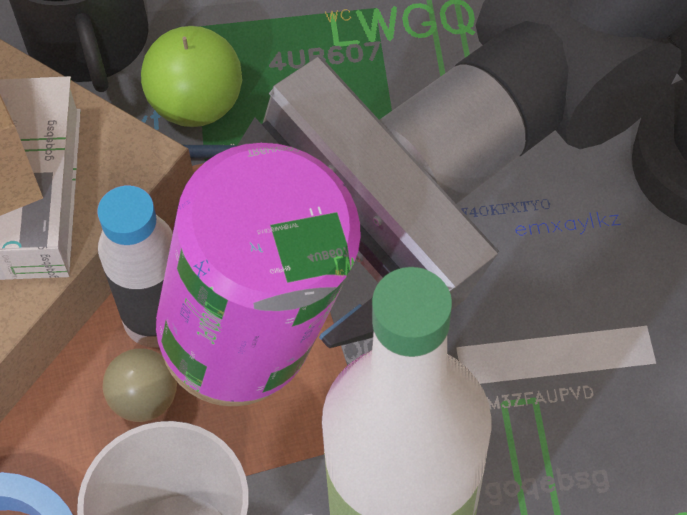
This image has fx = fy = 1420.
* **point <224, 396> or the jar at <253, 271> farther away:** Point <224, 396>
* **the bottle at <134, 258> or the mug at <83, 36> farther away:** The mug
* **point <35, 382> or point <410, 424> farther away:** Point <35, 382>
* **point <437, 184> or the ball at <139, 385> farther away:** The ball at <139, 385>
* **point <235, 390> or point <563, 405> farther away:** Point <563, 405>
